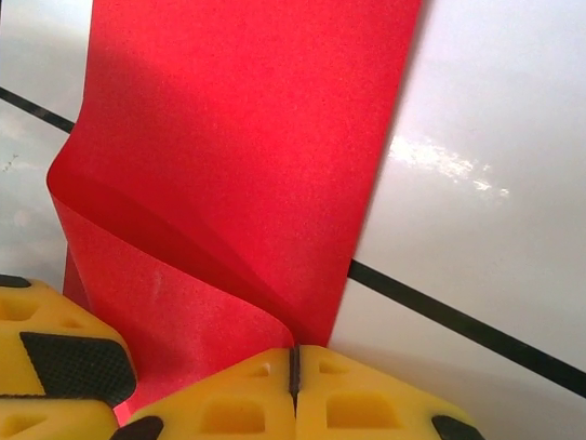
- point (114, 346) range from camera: 10 cm
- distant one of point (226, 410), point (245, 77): point (245, 77)
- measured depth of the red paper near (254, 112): 9 cm
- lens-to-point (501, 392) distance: 8 cm
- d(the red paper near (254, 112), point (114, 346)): 6 cm
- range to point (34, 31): 13 cm
